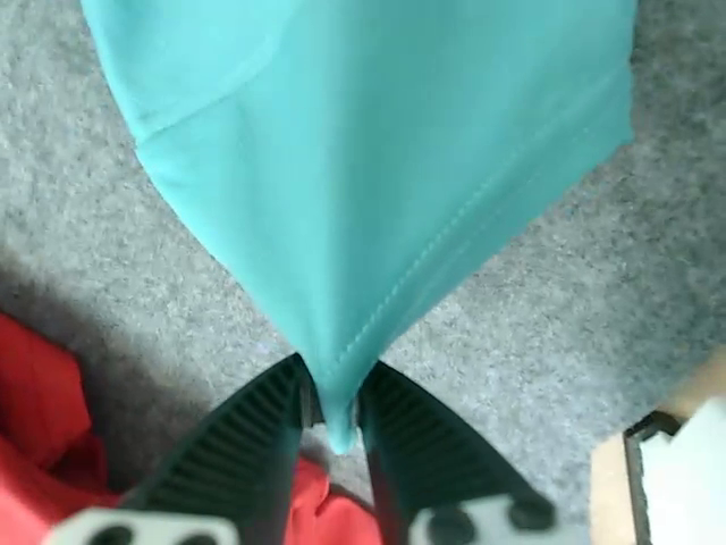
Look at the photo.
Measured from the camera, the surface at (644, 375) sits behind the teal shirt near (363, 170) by 4.2 cm.
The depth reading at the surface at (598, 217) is 17.1 cm.
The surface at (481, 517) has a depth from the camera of 7.3 cm.
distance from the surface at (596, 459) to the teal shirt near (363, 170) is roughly 14.4 cm
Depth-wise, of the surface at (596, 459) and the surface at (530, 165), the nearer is the surface at (530, 165).
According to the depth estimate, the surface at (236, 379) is 21.6 cm from the camera.
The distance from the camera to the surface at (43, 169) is 19.9 cm.
